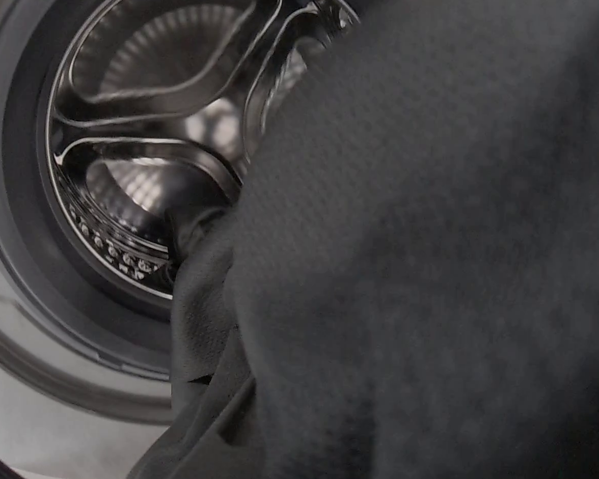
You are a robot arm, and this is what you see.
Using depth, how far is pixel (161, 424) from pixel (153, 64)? about 43.0 centimeters
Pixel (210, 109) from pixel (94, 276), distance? about 27.9 centimeters
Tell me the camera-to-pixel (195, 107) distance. about 33.5 centimeters
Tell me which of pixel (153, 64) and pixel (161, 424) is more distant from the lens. pixel (153, 64)
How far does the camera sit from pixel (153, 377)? about 17.3 centimeters
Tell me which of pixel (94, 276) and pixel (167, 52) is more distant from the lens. pixel (167, 52)
